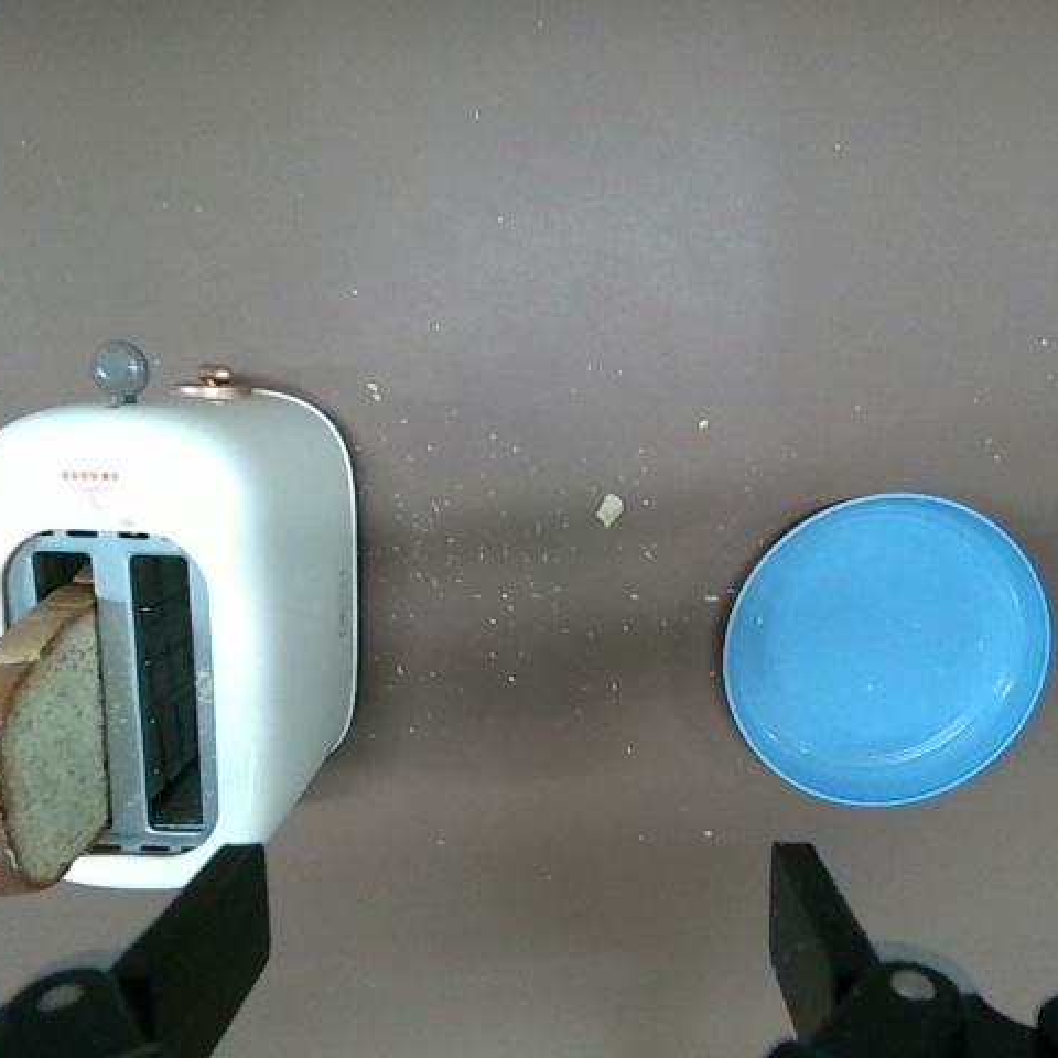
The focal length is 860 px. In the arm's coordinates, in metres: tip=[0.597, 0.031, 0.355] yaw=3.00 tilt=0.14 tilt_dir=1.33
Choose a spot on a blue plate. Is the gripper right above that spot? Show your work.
Blue plate: pixel (889, 629)
Spot straight below the gripper: (566, 507)
Error right in the image ≈ 0.199 m
Error up in the image ≈ -0.080 m
Image right, in the arm's axes = (cos(yaw), sin(yaw)) = (cos(3.00), sin(3.00)) = (-0.990, 0.141)
Image up, in the arm's axes = (-sin(yaw), cos(yaw)) = (-0.141, -0.990)
Move = error right × image right + error up × image up = 0.199 × (-0.990, 0.141) + (-0.080) × (-0.141, -0.990) = (-0.186, 0.107) m
Goal = tip + move = (0.597, 0.031) + (-0.186, 0.107) = (0.411, 0.138) m
Distance to move = √((-0.186)² + 0.107²) = 0.215 m
Lined up (within 0.02 m)? 0.215 ≥ 0.02, so no
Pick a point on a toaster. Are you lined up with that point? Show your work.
Toaster: pixel (203, 497)
Spot straight below the gripper: (566, 507)
Error right in the image ≈ -0.147 m
Error up in the image ≈ 0.039 m
Image right, in the arm's axes = (cos(yaw), sin(yaw)) = (cos(3.00), sin(3.00)) = (-0.990, 0.141)
Image up, in the arm's axes = (-sin(yaw), cos(yaw)) = (-0.141, -0.990)
Move = error right × image right + error up × image up = -0.147 × (-0.990, 0.141) + 0.039 × (-0.141, -0.990) = (0.140, -0.059) m
Goal = tip + move = (0.597, 0.031) + (0.140, -0.059) = (0.737, -0.028) m
Distance to move = √(0.140² + (-0.059)²) = 0.152 m
Lined up (within 0.02 m)? 0.152 ≥ 0.02, so no
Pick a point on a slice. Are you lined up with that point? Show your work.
Slice: pixel (23, 739)
Spot straight below the gripper: (566, 507)
Error right in the image ≈ -0.199 m
Error up in the image ≈ -0.043 m
Image right, in the arm's axes = (cos(yaw), sin(yaw)) = (cos(3.00), sin(3.00)) = (-0.990, 0.141)
Image up, in the arm's axes = (-sin(yaw), cos(yaw)) = (-0.141, -0.990)
Move = error right × image right + error up × image up = -0.199 × (-0.990, 0.141) + (-0.043) × (-0.141, -0.990) = (0.203, 0.015) m
Goal = tip + move = (0.597, 0.031) + (0.203, 0.015) = (0.800, 0.046) m
Distance to move = √(0.203² + 0.015²) = 0.204 m
Lined up (within 0.02 m)? 0.204 ≥ 0.02, so no
